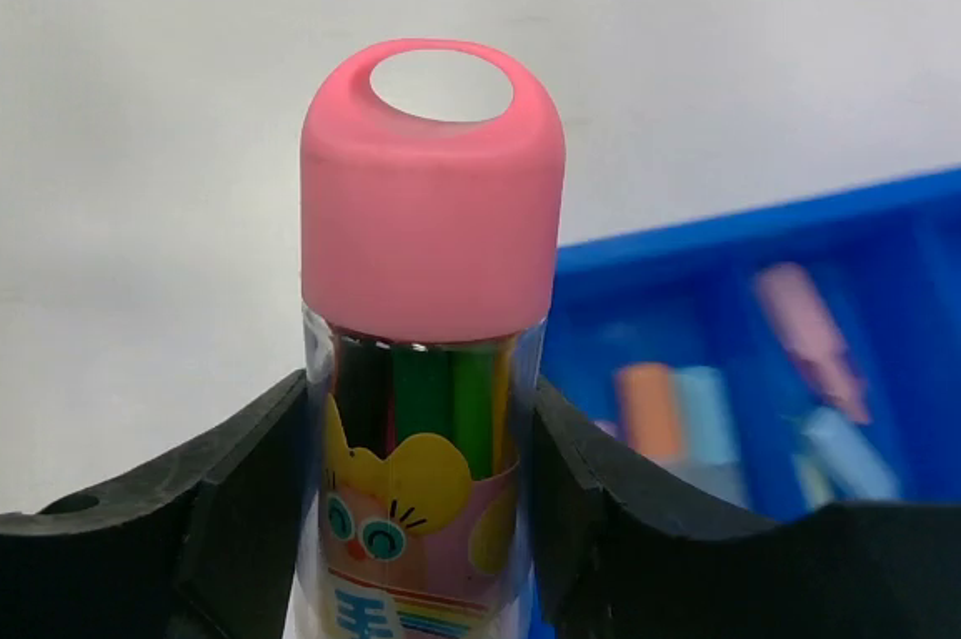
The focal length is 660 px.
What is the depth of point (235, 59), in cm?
34.5
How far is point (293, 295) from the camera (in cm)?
32.4
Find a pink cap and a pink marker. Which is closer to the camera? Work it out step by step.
Pink cap: pixel (430, 215), depth ~ 9.0 cm
Pink marker: pixel (800, 317), depth ~ 31.2 cm
Compare the depths: 9.0 < 31.2
Closer to the camera: pink cap
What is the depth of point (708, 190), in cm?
33.9
